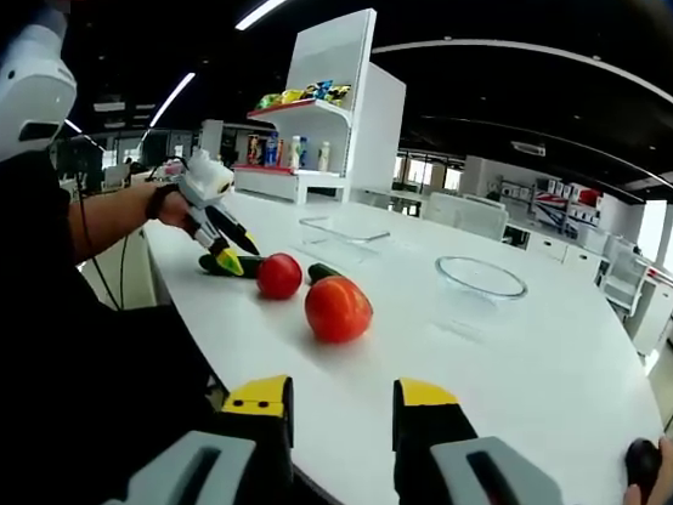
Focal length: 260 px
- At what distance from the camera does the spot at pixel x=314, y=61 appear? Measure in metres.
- Estimated at 1.446 metres.
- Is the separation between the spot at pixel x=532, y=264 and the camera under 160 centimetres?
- Yes.
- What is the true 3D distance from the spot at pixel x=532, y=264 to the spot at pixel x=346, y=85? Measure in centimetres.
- Roughly 137.9 centimetres in a straight line.
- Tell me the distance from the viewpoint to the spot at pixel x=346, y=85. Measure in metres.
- Roughly 1.316 metres from the viewpoint.
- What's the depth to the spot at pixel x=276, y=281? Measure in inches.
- Around 14.2 inches.
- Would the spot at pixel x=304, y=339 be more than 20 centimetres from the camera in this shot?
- Yes.
